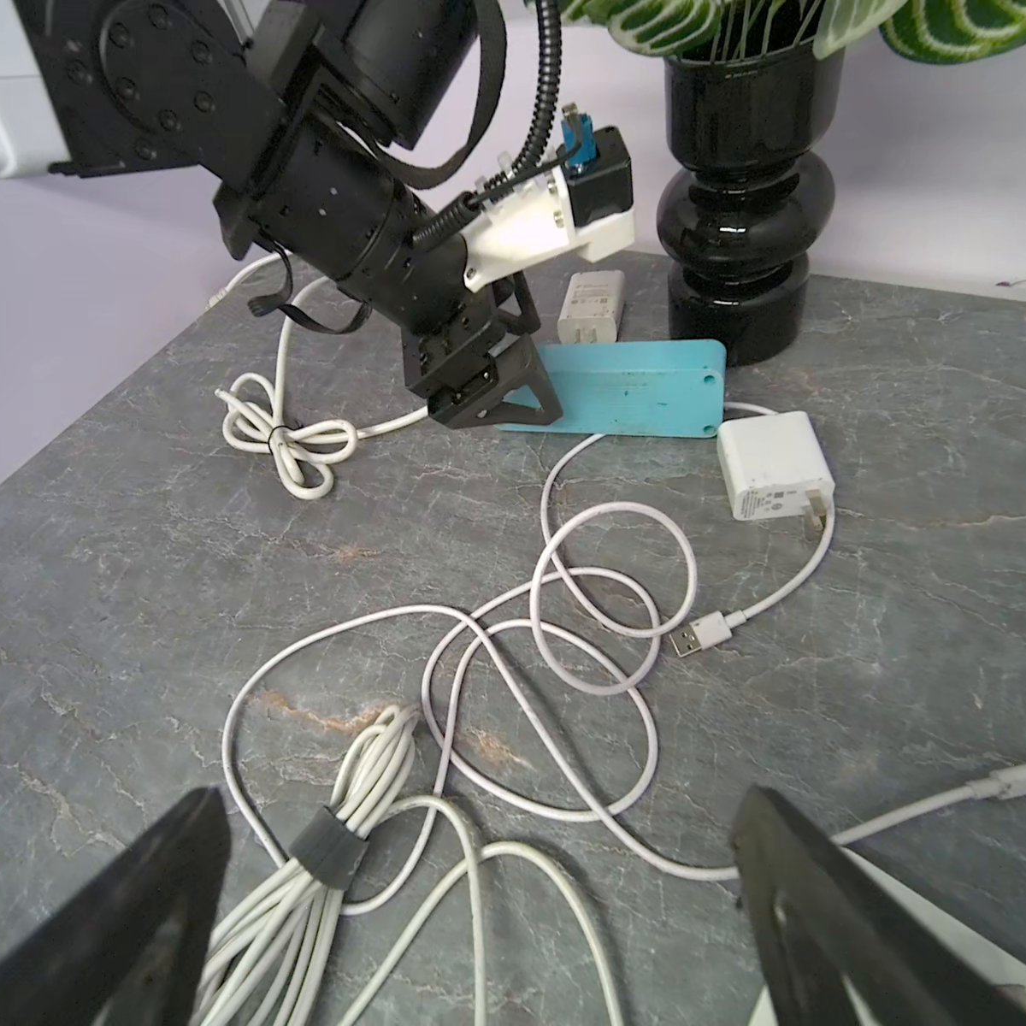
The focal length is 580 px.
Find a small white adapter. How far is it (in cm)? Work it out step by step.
Position in the image: (775, 472)
Opposite edges: (769, 415), (782, 516)
Apparent size = sqrt((782 - 769)^2 + (516 - 415)^2) = 102 px
Physical size ≈ 5.5 cm
Distance from the camera = focal length * physical size / apparent size = 580 * 5.5 / 102 = 31.3 cm
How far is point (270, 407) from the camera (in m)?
0.528
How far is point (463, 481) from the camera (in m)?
0.406
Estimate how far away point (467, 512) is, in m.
0.388
